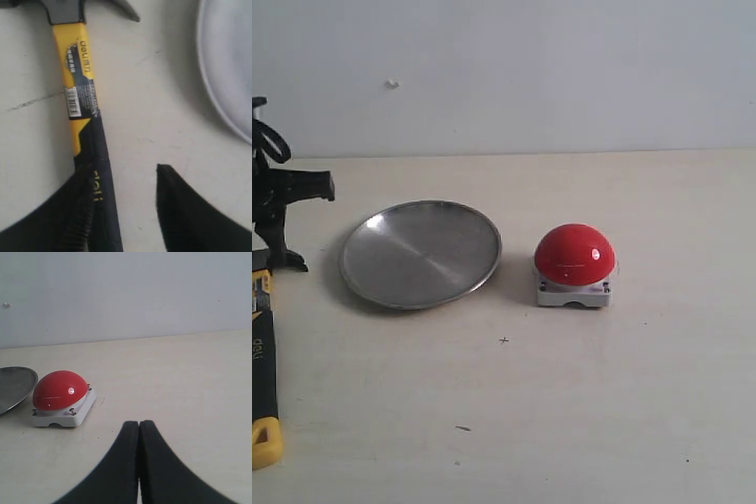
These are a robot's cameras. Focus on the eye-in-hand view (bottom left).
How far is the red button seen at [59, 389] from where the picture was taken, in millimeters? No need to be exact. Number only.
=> 413
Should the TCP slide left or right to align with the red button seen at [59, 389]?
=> left
